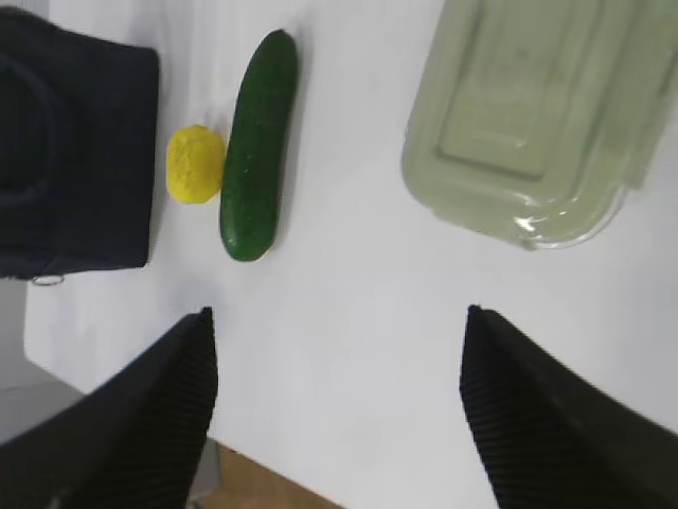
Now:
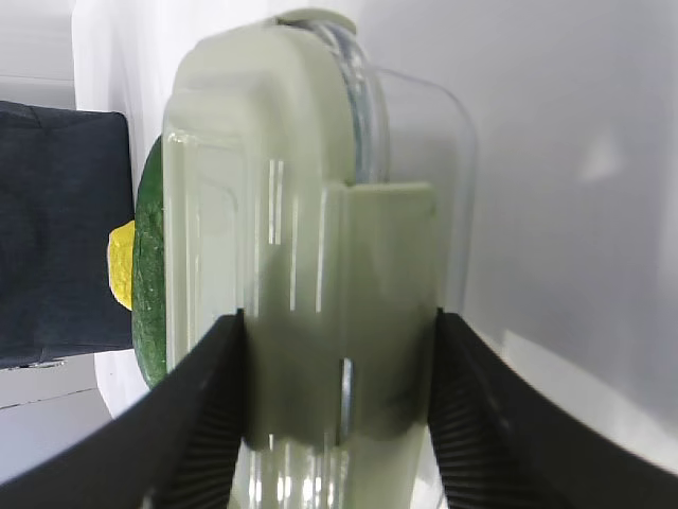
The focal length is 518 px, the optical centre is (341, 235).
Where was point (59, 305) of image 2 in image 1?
[87, 211]
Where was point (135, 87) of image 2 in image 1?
[181, 26]
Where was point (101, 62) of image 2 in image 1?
[115, 15]
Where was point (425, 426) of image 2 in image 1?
on the gripper
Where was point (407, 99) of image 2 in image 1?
out of view
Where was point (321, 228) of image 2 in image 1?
out of view
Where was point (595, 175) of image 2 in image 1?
out of view
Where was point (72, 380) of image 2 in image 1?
out of view
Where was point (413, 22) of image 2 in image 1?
out of view
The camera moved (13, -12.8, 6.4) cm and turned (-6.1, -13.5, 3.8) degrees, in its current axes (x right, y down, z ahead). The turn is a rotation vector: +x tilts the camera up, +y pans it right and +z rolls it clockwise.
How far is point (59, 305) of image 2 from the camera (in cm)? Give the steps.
Same point in image 1: (87, 211)
Lens distortion: small
With the camera's turn undone = (87, 211) rotated by (6.1, 13.5, -3.8) degrees = (221, 171)
Shift in x = 221 - 59 = 162 px
Pixels from centre = 221 - 341 = -120 px
Depth = (focal length × move right - pixels from centre × move ahead) / shift = (518 × 13 - (-120) × 6.4) / 162 = (6734 - (-768)) / 162 = 7502 / 162 = 46.3 cm
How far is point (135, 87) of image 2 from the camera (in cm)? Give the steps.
Same point in image 1: (181, 26)
Lens distortion: small
With the camera's turn undone = (181, 26) rotated by (6.1, 13.5, -3.8) degrees = (288, -22)
Shift in x = 288 - 135 = 153 px
Pixels from centre = 288 - 341 = -53 px
Depth = (focal length × move right - pixels from centre × move ahead) / shift = (518 × 13 - (-53) × 6.4) / 153 = (6734 - (-339.2)) / 153 = 7073.2 / 153 = 46.2 cm
